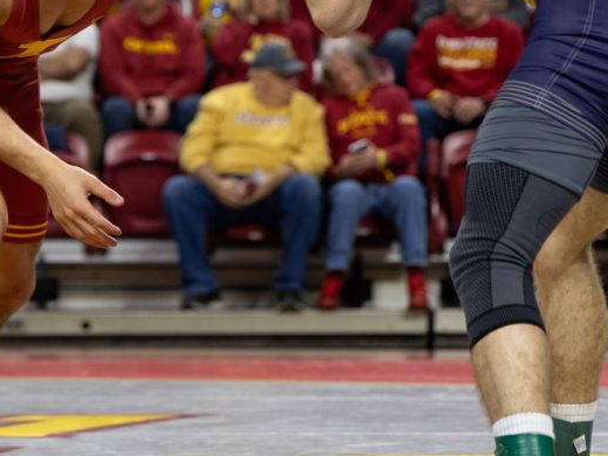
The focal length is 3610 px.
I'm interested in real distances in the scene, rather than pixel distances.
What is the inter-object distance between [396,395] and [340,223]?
4678 millimetres

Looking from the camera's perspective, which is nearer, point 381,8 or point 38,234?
point 38,234

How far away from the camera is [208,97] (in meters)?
16.3

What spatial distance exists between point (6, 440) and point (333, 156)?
302 inches

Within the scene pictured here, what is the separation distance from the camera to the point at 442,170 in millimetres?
16712

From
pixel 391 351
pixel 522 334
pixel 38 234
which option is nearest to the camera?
pixel 522 334

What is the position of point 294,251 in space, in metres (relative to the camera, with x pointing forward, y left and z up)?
(15.83, 0.04, -0.11)

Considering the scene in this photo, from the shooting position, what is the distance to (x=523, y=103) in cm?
587

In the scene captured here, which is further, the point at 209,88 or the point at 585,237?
the point at 209,88

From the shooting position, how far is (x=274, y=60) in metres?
16.2

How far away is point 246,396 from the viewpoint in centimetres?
1116

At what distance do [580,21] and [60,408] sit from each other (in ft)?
15.8

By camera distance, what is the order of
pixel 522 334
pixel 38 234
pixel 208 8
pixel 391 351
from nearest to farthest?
pixel 522 334 < pixel 38 234 < pixel 391 351 < pixel 208 8

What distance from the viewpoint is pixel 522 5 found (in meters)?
17.9

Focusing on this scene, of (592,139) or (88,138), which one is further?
(88,138)

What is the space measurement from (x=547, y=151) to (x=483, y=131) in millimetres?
212

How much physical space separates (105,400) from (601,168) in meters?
4.70

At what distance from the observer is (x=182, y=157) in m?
16.2

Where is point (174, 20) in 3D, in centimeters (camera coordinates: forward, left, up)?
(1725, 62, 99)

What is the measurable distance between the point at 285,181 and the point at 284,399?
5.10 metres

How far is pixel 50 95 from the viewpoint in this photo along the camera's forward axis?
57.0 ft

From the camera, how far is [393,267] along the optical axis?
16367 millimetres

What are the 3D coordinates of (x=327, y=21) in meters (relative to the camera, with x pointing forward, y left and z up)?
(5.95, -0.04, 0.34)
